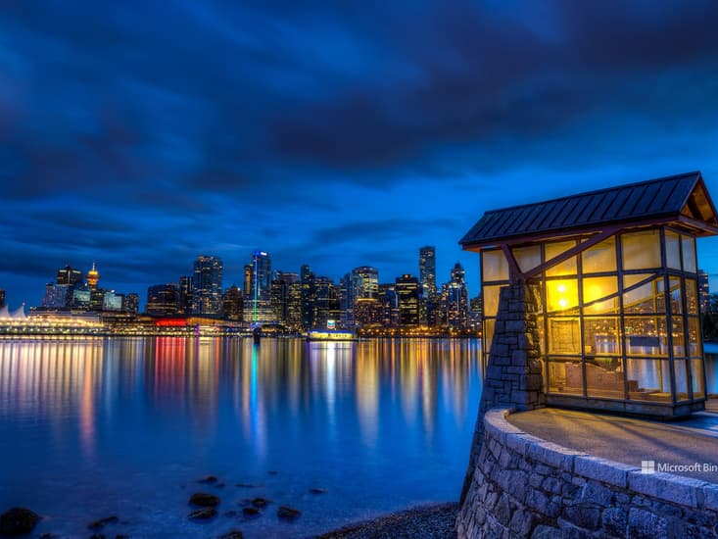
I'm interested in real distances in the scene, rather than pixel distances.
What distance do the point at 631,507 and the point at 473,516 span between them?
14.4ft

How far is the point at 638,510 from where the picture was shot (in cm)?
619

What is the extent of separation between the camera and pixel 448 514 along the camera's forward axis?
50.4ft

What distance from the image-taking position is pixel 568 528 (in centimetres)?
700

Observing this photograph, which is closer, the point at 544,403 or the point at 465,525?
the point at 465,525

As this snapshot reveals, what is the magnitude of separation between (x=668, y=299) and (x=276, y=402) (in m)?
34.4

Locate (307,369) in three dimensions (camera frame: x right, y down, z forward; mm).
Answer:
(-7837, 15055, 75711)

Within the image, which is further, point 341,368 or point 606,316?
point 341,368

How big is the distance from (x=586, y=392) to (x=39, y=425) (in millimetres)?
30365

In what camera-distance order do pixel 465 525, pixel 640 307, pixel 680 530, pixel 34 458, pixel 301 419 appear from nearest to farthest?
pixel 680 530 → pixel 465 525 → pixel 640 307 → pixel 34 458 → pixel 301 419

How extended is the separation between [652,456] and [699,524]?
9.99 ft

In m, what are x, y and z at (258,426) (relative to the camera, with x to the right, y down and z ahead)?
(-6.27, 9.74, 31.16)

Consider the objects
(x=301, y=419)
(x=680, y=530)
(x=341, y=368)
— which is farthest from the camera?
(x=341, y=368)

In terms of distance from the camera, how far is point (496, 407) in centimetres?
1295

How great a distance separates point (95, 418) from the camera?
1275 inches

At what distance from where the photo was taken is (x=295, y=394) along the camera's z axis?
47.1 metres

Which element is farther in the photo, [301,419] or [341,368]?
[341,368]

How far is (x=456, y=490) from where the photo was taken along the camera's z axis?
19091mm

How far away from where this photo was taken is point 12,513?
14.5 metres

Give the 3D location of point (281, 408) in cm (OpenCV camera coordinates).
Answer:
(-599, 1068, 3885)

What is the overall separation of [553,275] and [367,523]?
9030 millimetres

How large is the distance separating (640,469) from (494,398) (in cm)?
684

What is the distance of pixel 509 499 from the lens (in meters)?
8.34
